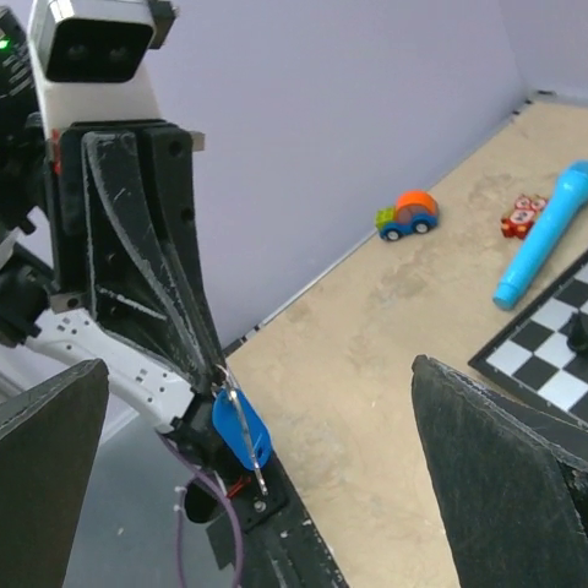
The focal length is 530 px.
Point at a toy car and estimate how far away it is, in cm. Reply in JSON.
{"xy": [412, 217], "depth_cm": 84.2}
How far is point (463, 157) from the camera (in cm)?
98.6
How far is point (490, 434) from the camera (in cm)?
9.6
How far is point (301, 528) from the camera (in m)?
0.617
